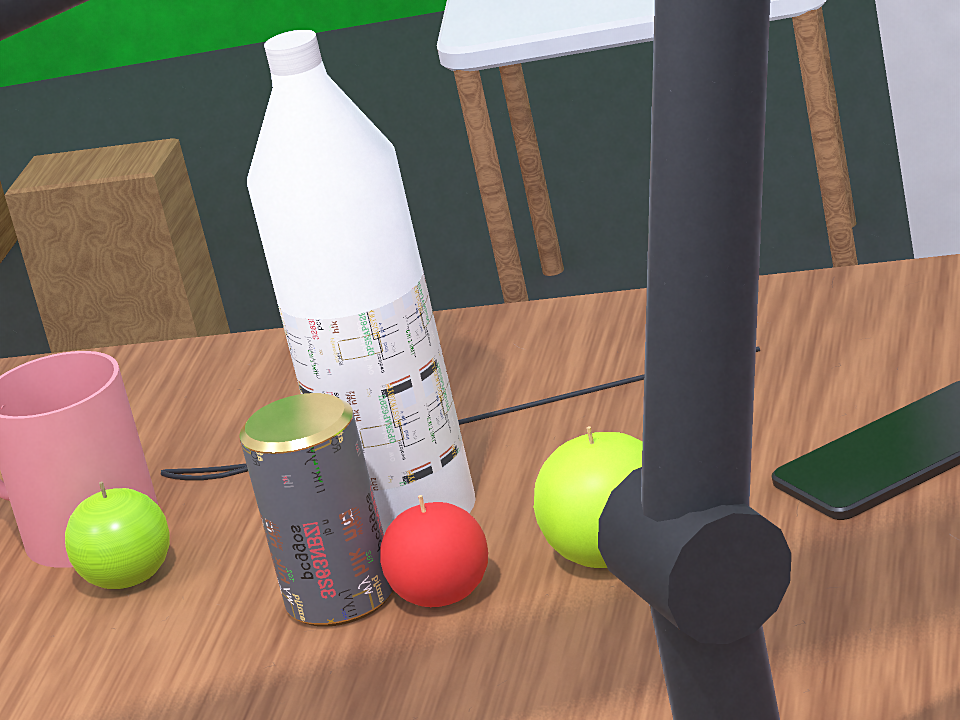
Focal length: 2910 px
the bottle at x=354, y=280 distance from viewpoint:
5.5 feet
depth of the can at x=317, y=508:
5.4 feet
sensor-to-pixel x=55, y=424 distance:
5.8 feet
